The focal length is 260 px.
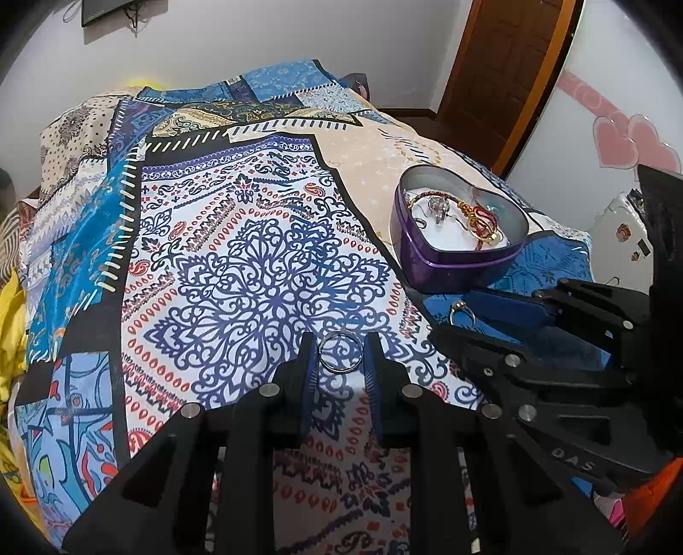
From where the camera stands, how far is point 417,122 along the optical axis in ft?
5.71

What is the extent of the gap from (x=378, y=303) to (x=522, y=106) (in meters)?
1.82

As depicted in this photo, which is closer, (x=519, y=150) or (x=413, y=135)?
(x=413, y=135)

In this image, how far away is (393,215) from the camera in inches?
6.86

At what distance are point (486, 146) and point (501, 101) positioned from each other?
0.37 meters

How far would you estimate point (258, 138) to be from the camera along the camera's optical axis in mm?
212

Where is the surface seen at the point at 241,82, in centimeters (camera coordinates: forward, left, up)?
(51.6, 26.4, 50.7)

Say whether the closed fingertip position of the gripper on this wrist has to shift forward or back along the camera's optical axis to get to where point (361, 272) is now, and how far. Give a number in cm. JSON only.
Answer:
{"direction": "forward", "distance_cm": 2.4}

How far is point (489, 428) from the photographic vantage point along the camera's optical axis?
5.7cm

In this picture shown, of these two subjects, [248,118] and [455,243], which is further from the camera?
[248,118]

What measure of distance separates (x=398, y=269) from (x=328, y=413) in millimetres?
96

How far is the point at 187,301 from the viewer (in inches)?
4.98

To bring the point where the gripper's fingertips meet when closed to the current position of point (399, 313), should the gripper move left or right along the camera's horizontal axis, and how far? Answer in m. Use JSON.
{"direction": "right", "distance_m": 0.032}

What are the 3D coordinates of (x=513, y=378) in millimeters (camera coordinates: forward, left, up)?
(80, -66, -40)

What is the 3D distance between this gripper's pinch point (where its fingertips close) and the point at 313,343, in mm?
24

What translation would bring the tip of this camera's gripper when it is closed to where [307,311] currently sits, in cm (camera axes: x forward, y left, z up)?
(0.3, 1.7, 1.6)

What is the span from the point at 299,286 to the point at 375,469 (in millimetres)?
101

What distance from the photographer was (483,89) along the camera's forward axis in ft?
4.23

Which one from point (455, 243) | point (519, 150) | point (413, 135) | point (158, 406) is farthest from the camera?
point (519, 150)

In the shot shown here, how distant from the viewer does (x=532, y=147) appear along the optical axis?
813 mm

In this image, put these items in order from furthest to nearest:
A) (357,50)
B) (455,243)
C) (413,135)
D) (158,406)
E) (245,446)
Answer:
1. (357,50)
2. (413,135)
3. (455,243)
4. (158,406)
5. (245,446)

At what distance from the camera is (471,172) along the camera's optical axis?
24.6 cm

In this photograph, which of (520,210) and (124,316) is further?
(520,210)

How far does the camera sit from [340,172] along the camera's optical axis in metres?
0.21

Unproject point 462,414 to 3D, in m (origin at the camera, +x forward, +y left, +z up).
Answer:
(0.067, -0.037, -0.043)

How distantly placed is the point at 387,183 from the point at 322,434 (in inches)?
7.66

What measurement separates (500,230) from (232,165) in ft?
0.70
